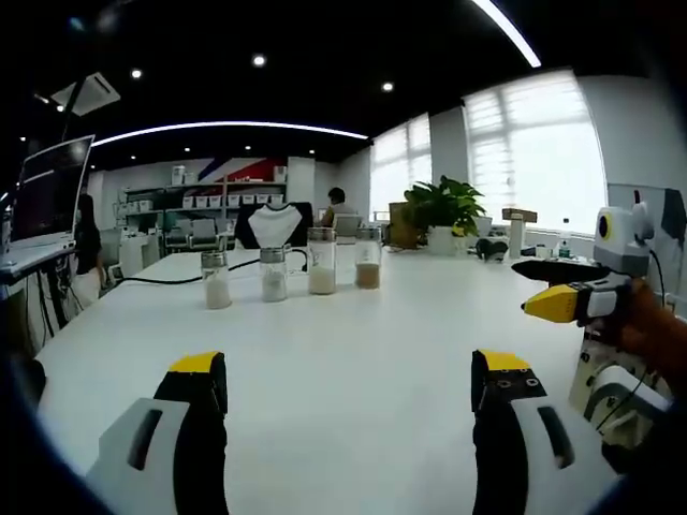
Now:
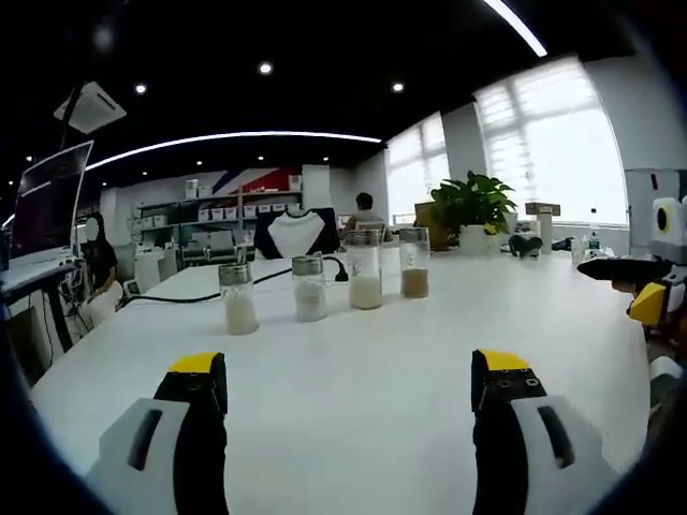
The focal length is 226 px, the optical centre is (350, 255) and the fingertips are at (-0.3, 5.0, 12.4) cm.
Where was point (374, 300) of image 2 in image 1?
[328, 288]
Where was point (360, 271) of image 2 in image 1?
[318, 263]
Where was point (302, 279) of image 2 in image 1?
[268, 266]
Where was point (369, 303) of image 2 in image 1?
[324, 289]
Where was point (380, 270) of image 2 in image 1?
[335, 263]
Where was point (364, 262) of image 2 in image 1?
[323, 255]
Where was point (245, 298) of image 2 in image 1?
[222, 281]
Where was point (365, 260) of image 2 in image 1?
[324, 253]
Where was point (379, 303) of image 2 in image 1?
[332, 290]
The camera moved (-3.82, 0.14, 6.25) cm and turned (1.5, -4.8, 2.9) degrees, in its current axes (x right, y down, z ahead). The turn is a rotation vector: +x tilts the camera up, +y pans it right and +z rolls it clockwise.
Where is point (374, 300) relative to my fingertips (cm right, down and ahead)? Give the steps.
Match in image 1: (328, 288)
Lens distortion: small
With the camera's turn undone = (328, 288) rotated by (-1.5, 4.8, -2.9) degrees = (349, 295)
Disparity in x = 349 − 374 = -25 px
Pixels from centre = 349 − 350 = -1 px
Depth = (focal length × move right − pixels from centre × move ahead) ÷ disparity = (226 × (-3.82) − (-1) × 6.25) ÷ (-25) = (-863.32 − (-6.25)) ÷ (-25) = -857.07 ÷ (-25) = 34.3 cm
Right of the camera ≈ 3.7 cm
Down from the camera ≈ 7.0 cm
Offset = (right, down, depth) − fingertips = (3.7, 7.0, 34.3) − (-0.3, 5.0, 12.4) = (4.0, 2.0, 21.9) cm
Between the fingers? no
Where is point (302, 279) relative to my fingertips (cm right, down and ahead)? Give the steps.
Match in image 1: (268, 266)
Lens distortion: too large to triangulate
Depth by eye ≈ 29.0 cm
Right of the camera = (x − centre x) × depth ÷ focal length = (302 − 350) × 29.0 ÷ 226 = -6.2 cm
Down from the camera = (y − centre y) × depth ÷ focal length = (279 − 255) × 29.0 ÷ 226 = 3.1 cm
Offset = (right, down, depth) − fingertips = (-6.2, 3.1, 29.0) − (-0.3, 5.0, 12.4) = (-5.9, -1.9, 16.6) cm
Between the fingers? no
